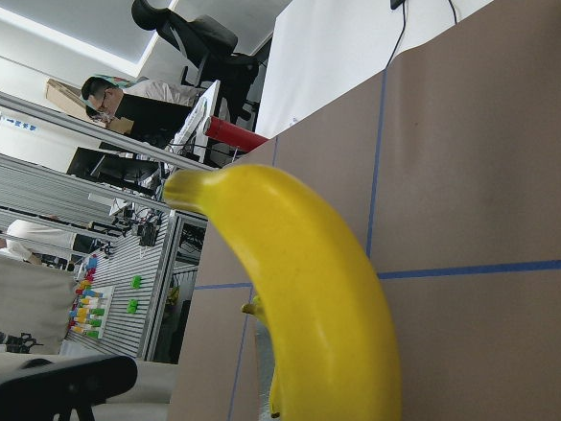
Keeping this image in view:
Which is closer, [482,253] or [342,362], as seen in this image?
[342,362]

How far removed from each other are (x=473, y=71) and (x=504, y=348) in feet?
1.344

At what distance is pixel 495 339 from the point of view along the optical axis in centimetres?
52.0

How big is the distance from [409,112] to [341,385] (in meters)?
0.655

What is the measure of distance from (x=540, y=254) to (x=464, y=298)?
109 mm

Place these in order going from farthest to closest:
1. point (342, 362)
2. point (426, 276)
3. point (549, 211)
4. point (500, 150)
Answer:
1. point (426, 276)
2. point (500, 150)
3. point (549, 211)
4. point (342, 362)

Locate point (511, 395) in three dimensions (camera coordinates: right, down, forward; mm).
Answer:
(254, 203, 484)

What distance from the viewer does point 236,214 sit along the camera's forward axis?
262 mm

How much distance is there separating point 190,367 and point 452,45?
3.240 ft

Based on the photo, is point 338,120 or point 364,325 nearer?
point 364,325

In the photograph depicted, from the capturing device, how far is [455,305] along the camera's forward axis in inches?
22.80

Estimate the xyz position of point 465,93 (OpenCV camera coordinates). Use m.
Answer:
(0.283, -0.179, 0.677)

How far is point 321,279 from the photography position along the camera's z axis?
22.0 cm

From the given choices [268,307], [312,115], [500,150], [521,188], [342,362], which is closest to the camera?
[342,362]

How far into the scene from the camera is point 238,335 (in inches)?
40.25

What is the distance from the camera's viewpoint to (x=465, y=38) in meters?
0.708

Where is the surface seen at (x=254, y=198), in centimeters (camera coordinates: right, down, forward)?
(-1.5, -0.7, 25.7)

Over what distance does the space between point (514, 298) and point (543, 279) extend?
0.039 meters

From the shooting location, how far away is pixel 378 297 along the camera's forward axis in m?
0.227

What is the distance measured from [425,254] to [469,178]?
12.5cm

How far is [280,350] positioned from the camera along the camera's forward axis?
0.223 m

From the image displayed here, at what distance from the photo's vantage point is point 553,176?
0.522 metres

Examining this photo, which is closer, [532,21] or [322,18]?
[532,21]
